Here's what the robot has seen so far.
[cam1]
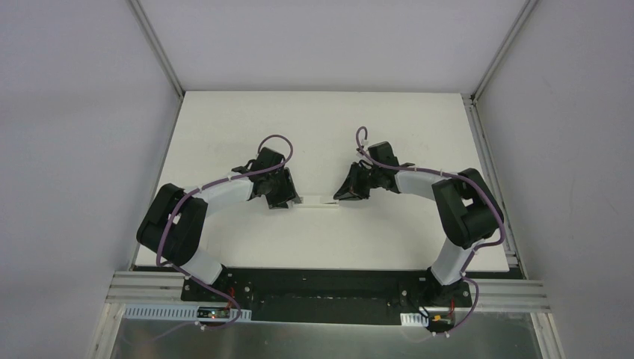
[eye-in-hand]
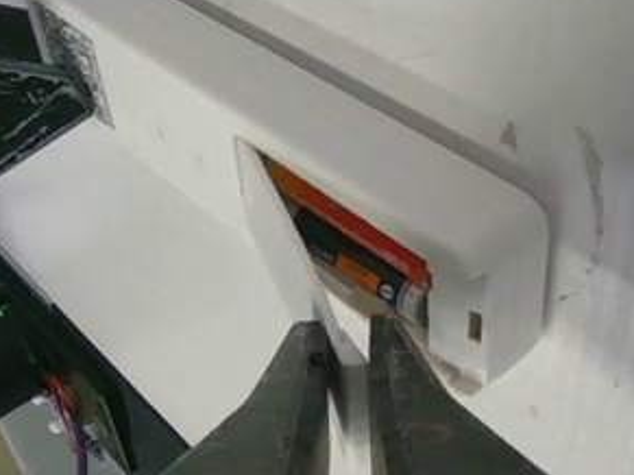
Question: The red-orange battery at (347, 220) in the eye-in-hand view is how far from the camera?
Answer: The camera is 6.4 inches from the red-orange battery at (347, 220) in the eye-in-hand view.

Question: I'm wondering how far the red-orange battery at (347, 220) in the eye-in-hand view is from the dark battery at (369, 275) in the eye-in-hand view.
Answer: My estimate is 0.4 inches.

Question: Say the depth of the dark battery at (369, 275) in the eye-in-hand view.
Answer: 6.5 inches.

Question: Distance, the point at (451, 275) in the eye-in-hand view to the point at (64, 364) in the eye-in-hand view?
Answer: I get 15.6 inches.

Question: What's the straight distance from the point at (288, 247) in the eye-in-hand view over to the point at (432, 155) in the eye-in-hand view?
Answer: That's roughly 1.4 inches.

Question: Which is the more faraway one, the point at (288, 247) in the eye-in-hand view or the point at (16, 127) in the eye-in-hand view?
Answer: The point at (16, 127) in the eye-in-hand view is deeper.

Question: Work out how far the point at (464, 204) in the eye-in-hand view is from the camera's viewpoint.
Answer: Around 5.9 inches.

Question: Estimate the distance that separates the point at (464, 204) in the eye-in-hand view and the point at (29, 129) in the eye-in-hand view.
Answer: Approximately 4.8 inches.

